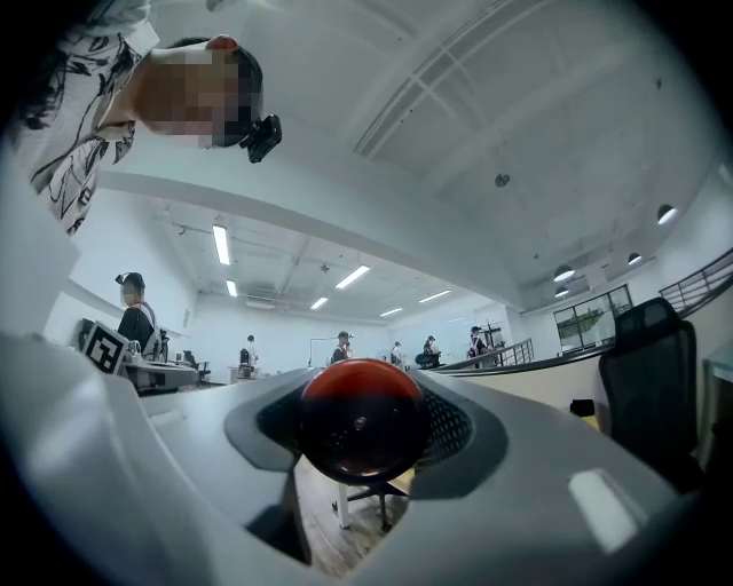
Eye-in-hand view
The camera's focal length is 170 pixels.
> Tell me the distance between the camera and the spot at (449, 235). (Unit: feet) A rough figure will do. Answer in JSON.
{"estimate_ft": 8}
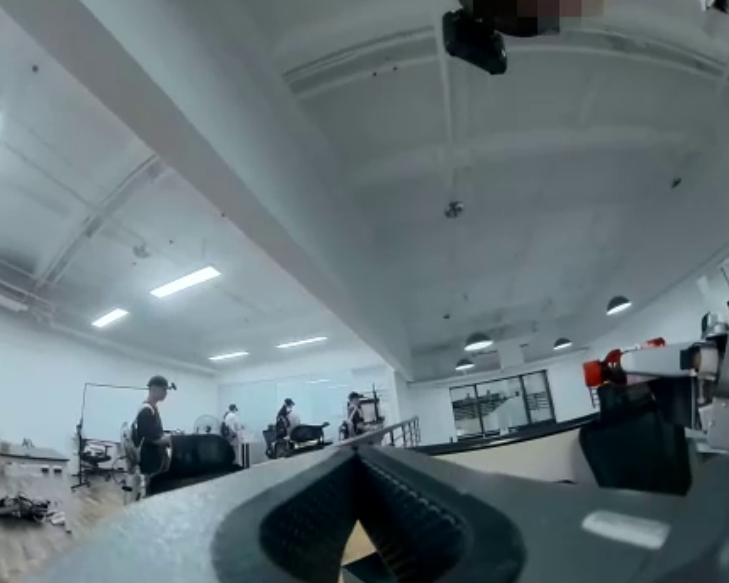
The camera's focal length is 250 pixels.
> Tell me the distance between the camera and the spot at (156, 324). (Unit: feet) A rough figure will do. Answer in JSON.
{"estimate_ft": 16}
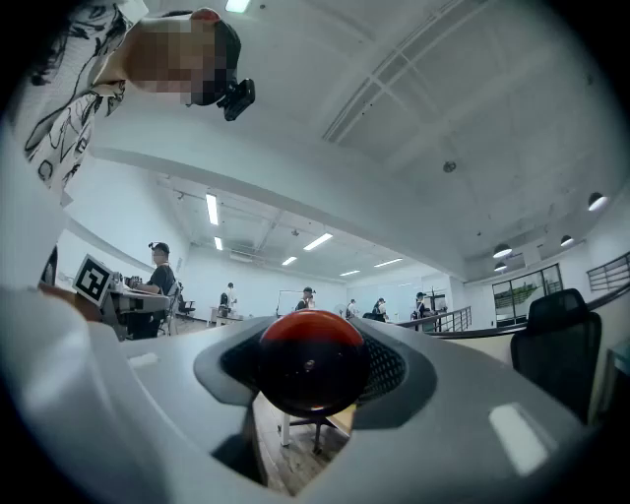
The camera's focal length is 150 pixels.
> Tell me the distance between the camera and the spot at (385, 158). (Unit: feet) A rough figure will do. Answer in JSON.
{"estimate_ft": 7}
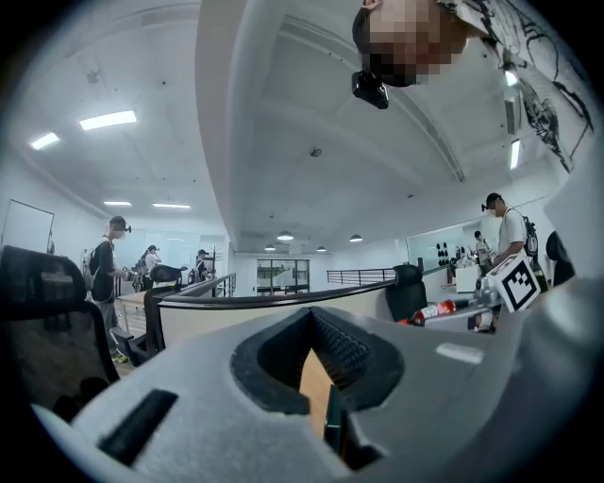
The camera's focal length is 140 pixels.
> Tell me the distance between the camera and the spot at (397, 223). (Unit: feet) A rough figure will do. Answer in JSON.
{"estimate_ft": 19}
